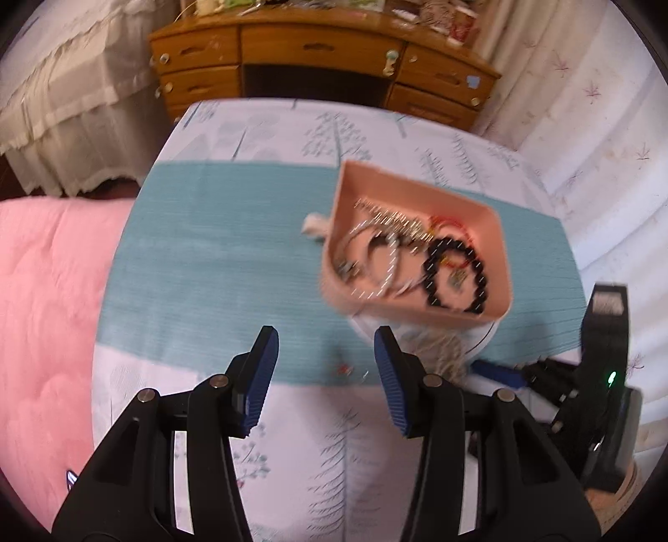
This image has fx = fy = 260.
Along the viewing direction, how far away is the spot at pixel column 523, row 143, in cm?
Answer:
50.9 centimetres
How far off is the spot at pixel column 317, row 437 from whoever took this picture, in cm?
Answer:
16.7 centimetres
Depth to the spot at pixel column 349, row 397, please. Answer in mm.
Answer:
185 millimetres
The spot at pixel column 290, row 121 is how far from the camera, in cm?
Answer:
32.0 centimetres
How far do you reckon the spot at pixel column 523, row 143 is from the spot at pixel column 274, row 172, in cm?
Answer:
69.7 centimetres
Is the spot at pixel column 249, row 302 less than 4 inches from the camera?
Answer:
no
